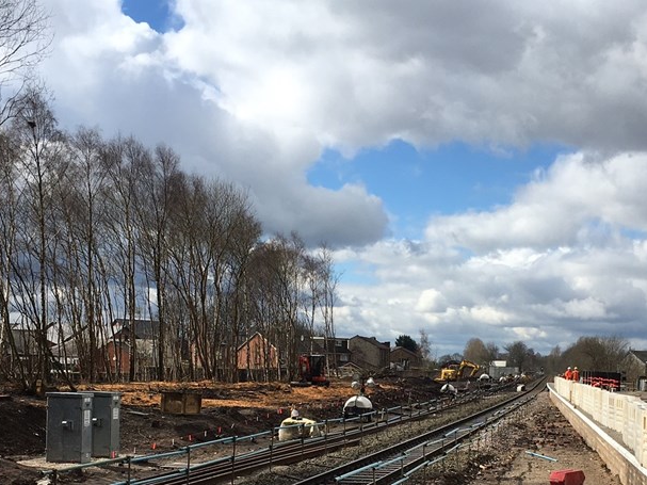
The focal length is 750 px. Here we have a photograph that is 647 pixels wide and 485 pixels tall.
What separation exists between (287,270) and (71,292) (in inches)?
1344

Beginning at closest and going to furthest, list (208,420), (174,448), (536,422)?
(174,448) → (208,420) → (536,422)

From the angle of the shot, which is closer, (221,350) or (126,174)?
(126,174)

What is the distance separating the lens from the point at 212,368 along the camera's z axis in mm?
60469

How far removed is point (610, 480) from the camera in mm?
19318

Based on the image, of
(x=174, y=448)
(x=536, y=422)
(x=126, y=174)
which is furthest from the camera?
(x=126, y=174)

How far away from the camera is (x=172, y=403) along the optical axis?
2946 centimetres

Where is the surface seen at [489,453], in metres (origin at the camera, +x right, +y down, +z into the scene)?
(5.51, 7.00, 24.93)

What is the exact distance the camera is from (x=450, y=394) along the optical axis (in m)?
67.1

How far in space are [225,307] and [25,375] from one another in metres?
36.4

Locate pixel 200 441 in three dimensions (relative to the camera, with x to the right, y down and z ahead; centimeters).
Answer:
(-415, 674, 2547)

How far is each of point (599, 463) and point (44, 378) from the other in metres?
25.6

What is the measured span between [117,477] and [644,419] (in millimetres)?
11890

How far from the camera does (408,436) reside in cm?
3058

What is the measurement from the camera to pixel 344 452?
24169mm

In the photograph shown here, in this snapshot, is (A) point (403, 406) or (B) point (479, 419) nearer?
(B) point (479, 419)

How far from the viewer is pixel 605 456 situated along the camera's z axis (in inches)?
873

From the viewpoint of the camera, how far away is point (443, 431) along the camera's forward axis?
3398cm

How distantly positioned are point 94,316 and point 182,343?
23.0 meters

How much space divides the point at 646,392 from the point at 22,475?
234ft

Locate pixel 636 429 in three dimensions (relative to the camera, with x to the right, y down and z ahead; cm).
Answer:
(741, 441, 1777)

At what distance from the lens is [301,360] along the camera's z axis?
197 feet

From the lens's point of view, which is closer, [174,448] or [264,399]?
[174,448]
